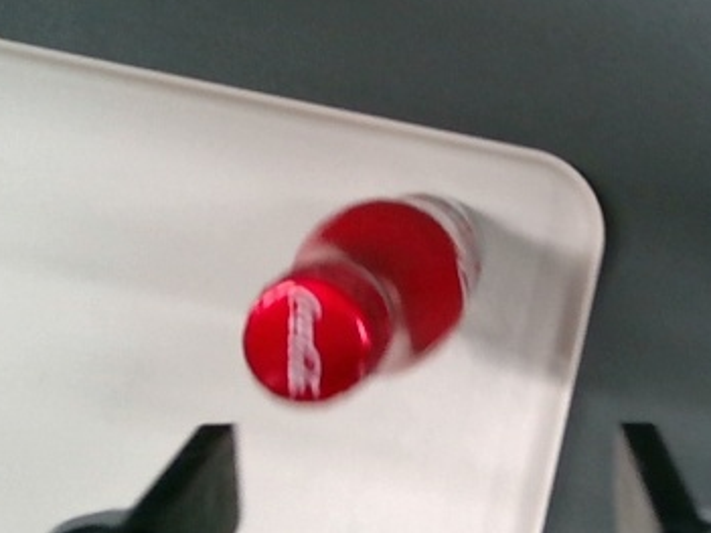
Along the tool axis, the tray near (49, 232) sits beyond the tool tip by 19 cm.
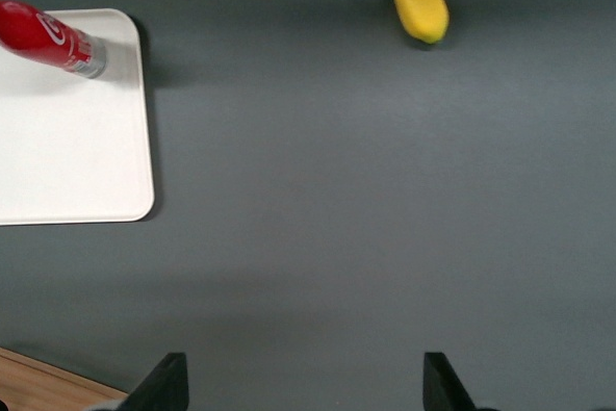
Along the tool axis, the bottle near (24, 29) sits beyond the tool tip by 26 cm.
